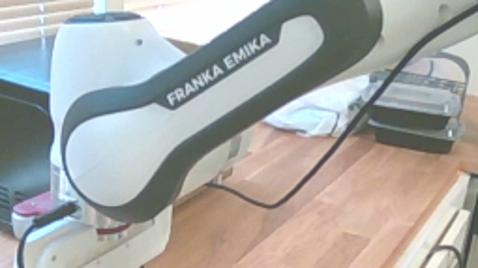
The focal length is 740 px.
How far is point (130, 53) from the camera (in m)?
0.60
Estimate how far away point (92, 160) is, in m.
0.52
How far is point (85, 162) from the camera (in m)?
0.52
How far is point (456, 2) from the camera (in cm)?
46.5
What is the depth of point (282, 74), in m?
0.47
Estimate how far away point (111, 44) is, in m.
0.59
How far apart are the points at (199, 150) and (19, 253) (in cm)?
20.6
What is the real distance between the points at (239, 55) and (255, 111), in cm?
3.7
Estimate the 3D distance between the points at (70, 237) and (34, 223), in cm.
3.5
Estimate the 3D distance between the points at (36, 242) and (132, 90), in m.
0.18
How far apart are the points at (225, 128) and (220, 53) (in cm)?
4.8
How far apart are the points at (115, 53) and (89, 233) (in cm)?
16.2
